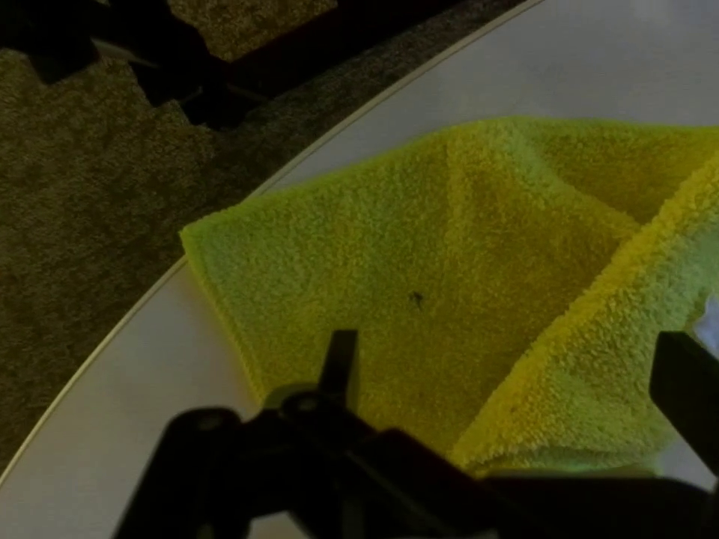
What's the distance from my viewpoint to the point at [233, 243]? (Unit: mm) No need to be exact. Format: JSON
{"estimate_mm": 220}

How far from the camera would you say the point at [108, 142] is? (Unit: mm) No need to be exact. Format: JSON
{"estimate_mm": 1045}

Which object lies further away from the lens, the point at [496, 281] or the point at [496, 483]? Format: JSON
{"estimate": "point at [496, 281]"}

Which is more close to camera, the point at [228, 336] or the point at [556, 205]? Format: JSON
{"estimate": "point at [556, 205]"}

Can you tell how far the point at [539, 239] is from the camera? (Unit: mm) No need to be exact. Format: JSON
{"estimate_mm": 207}

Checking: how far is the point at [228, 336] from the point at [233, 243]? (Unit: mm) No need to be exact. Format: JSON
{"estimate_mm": 40}

